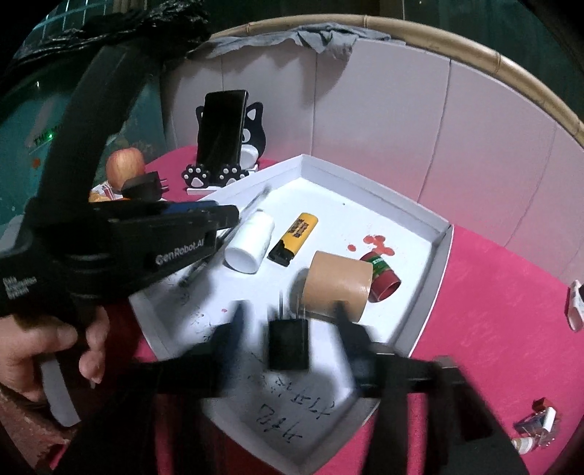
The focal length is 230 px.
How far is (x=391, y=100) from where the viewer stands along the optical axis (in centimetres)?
24.4

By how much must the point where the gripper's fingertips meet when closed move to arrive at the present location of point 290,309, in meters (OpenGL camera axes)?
(0.000, -0.018, -0.063)

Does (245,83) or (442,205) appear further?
(245,83)

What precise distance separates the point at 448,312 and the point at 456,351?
0.046 meters

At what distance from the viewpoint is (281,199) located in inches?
12.38

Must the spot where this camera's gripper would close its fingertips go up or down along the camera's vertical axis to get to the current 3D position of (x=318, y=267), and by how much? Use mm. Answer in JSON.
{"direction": "up", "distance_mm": 21}

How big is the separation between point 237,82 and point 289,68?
0.368 ft

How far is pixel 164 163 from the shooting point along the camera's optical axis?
1.374 feet

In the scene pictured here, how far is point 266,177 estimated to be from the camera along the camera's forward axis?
307 mm

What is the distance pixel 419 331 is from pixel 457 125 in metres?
0.281

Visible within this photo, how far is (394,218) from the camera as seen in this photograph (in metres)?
0.284

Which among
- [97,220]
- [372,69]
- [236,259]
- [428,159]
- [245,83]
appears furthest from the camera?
[245,83]

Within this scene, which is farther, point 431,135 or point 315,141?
point 315,141

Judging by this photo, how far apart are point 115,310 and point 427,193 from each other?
17.55 inches

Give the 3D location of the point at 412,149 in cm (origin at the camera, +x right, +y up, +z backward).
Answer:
(18.2, 14.5, -27.3)

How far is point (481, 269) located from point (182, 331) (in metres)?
0.365

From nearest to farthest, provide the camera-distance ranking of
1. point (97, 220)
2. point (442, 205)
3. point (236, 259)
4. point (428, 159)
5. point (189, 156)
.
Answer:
point (97, 220)
point (236, 259)
point (428, 159)
point (442, 205)
point (189, 156)

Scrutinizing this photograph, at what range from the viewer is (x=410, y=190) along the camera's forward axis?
31.3 cm

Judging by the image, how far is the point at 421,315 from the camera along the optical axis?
0.155m

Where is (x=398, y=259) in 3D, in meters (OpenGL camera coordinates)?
(0.125, -0.014, -0.238)

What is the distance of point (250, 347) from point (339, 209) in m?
0.214

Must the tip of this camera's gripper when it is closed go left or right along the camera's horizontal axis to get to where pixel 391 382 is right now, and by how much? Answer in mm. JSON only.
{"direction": "right", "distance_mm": 34}

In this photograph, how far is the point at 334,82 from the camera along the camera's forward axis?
26.6 cm

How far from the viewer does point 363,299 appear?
0.498 ft

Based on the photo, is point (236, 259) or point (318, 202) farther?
point (318, 202)

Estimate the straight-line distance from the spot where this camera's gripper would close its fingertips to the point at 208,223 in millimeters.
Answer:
68

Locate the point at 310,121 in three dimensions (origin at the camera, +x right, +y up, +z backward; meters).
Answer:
(0.035, 0.206, -0.326)
